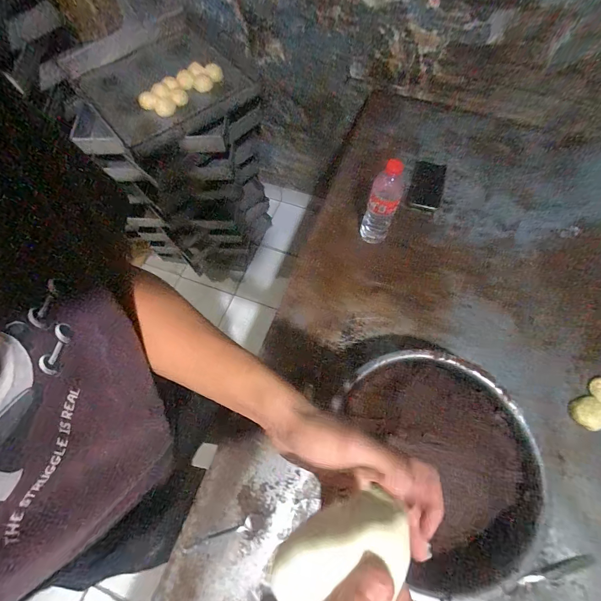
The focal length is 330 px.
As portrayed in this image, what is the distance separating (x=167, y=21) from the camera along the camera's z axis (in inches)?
41.38

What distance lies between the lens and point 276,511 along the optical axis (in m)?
0.594

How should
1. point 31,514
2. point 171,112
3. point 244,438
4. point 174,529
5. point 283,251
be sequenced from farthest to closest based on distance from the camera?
point 283,251, point 171,112, point 244,438, point 174,529, point 31,514

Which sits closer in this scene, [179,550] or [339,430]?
[339,430]

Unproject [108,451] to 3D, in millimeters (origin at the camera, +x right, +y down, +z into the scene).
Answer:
(-174, 137, 296)

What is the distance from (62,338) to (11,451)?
8.1 cm

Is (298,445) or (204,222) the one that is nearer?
(298,445)

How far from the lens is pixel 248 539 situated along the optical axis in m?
0.575

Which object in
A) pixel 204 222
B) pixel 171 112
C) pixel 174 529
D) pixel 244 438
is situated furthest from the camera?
pixel 204 222

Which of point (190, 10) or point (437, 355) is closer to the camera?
point (437, 355)

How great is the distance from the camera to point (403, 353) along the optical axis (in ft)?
1.923

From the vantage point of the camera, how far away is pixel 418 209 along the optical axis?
870 mm

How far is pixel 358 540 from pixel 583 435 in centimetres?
69.3

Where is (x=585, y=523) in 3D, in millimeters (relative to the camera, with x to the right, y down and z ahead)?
(511, 400, 585)

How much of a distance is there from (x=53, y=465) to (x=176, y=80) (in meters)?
1.118

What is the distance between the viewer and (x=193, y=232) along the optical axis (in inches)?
50.20

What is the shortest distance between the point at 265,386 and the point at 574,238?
0.864 metres

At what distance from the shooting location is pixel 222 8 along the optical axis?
103.7cm

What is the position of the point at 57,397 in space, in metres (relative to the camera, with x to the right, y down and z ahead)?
(-0.186, 0.075, 0.250)

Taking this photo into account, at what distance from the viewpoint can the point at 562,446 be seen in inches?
25.36

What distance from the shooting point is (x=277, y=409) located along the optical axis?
0.287m

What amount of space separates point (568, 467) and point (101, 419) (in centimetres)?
79.8

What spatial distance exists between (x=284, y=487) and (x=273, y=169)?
142.9 centimetres
